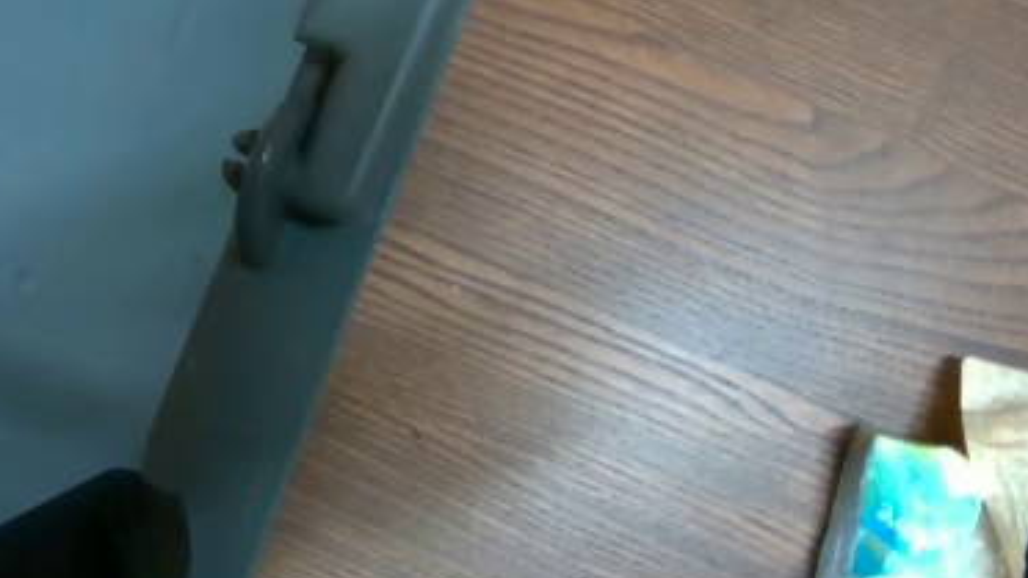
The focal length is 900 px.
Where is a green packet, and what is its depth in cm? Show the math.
Position in the image: (905, 568)
Edges: (829, 511), (991, 561)
Size in pixels = sqrt((991 - 829)^2 + (561 - 511)^2) = 170 px
True size ≈ 6.5 cm
Depth = focal length * true size / size in pixels = 900 * 6.5 / 170 = 34.4 cm
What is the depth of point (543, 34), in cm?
39.6
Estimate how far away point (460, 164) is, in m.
0.384
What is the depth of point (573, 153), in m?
0.390
